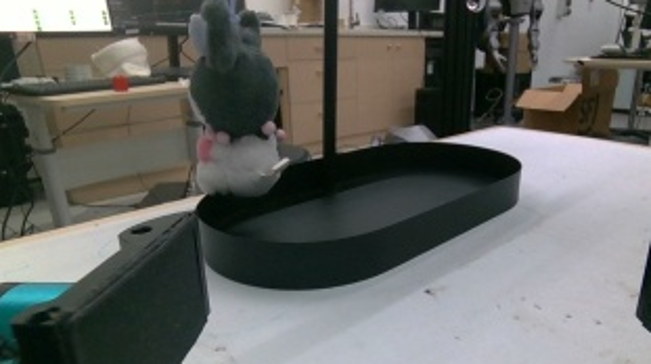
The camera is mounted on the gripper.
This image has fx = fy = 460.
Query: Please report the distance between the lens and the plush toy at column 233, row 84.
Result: 28.9 cm
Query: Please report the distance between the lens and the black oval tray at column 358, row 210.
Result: 38.4 cm
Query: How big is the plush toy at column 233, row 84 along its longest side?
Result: 12.0 cm
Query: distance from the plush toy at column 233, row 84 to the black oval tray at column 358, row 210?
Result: 14.6 cm
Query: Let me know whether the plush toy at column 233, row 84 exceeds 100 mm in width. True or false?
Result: False
